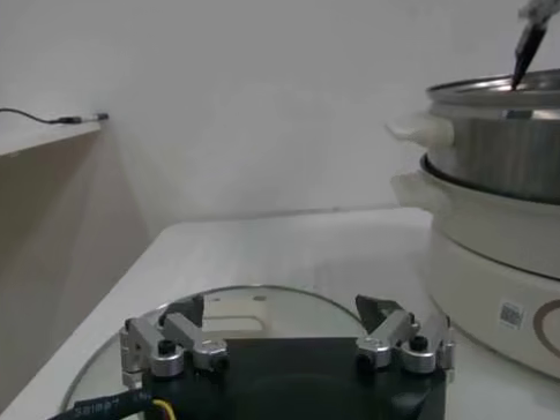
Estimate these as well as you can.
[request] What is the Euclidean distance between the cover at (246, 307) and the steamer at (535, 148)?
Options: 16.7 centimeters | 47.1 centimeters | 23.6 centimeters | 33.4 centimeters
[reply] 23.6 centimeters
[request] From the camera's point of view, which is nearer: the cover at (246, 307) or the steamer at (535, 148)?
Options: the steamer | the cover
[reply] the steamer
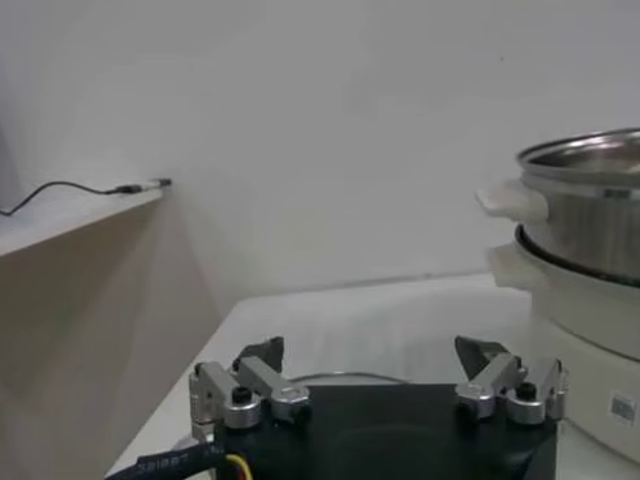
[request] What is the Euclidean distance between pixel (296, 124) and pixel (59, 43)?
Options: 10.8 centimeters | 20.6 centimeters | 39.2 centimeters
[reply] 39.2 centimeters
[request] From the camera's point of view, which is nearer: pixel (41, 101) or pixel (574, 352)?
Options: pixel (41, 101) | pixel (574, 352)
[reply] pixel (574, 352)
